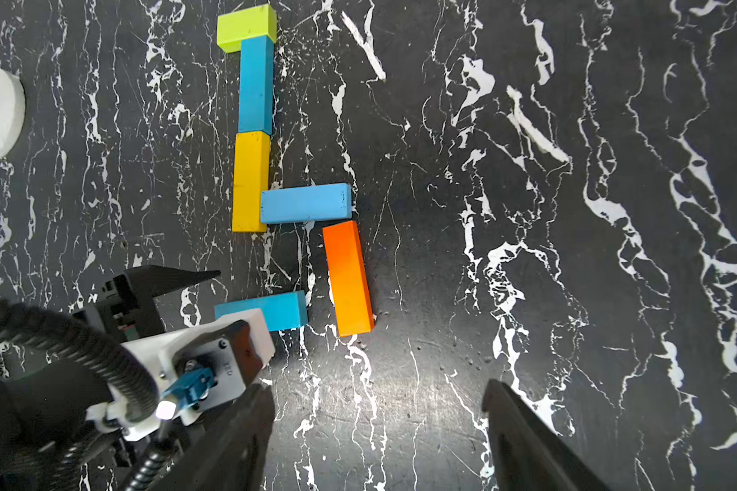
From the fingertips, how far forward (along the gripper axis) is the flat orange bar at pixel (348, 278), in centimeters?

about 14.7 centimeters

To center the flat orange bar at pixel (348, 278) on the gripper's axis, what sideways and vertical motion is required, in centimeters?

left 3.0 centimeters, down 6.3 centimeters

